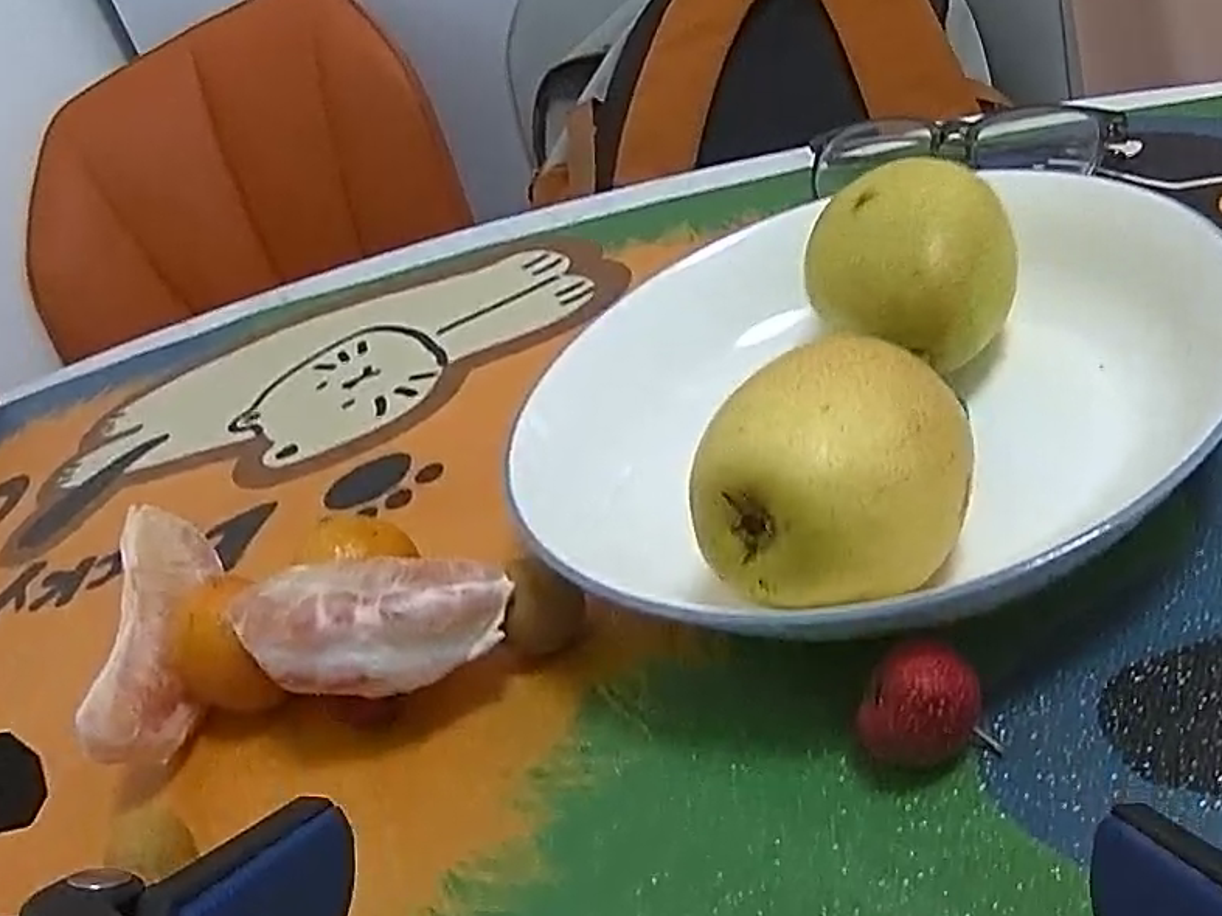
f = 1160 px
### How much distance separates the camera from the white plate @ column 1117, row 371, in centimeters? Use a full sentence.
The white plate @ column 1117, row 371 appears at a camera distance of 30.8 centimeters.

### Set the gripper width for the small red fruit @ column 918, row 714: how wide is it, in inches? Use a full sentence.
The small red fruit @ column 918, row 714 is approximately 0.9 inches in width.

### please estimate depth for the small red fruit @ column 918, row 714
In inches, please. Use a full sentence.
The small red fruit @ column 918, row 714 has a depth from the camera of 8.9 inches.

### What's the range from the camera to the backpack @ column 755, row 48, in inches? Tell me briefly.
The backpack @ column 755, row 48 sits 29.9 inches from the camera.

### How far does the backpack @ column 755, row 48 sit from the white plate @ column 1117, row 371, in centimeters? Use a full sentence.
The Euclidean distance from the white plate @ column 1117, row 371 to the backpack @ column 755, row 48 measures 54.3 centimeters.

